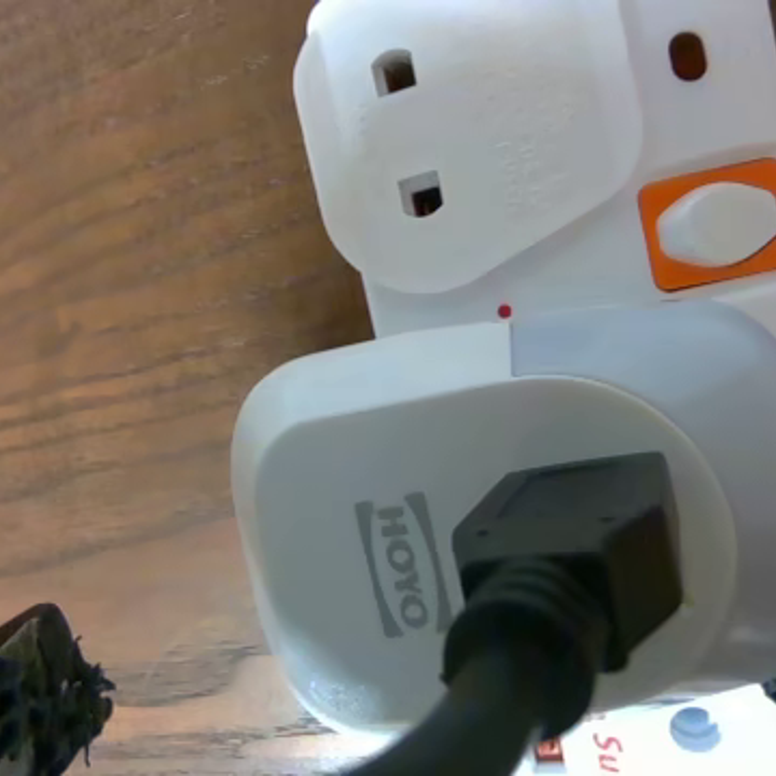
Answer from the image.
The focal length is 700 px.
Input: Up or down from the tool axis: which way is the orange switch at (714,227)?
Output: Shift up.
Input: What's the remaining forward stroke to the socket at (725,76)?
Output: 3.5 centimetres ahead.
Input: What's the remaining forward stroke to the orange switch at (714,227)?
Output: 2.8 centimetres ahead.
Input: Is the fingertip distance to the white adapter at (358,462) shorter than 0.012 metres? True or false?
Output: false
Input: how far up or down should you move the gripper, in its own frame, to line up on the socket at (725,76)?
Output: Go 7.0 centimetres up.
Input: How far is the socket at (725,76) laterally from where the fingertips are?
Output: Should be 4.7 centimetres right.
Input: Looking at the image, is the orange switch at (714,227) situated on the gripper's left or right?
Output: Going by the photo, right.
